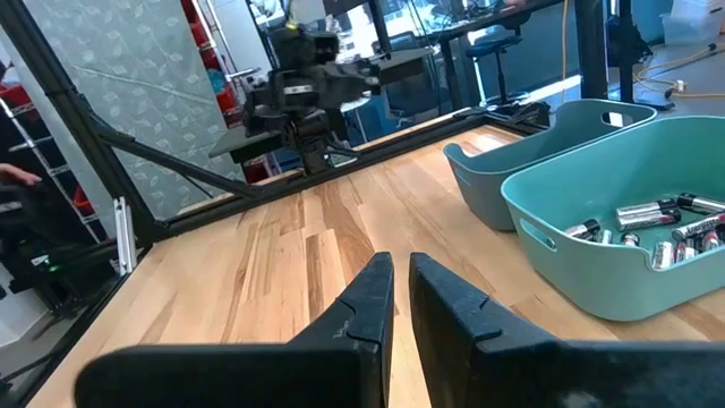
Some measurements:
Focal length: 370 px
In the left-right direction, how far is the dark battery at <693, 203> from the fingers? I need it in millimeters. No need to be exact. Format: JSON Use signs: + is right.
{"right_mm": 289}
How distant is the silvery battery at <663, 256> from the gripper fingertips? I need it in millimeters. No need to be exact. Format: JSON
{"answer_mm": 288}
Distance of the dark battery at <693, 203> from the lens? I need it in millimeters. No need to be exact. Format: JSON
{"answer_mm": 336}
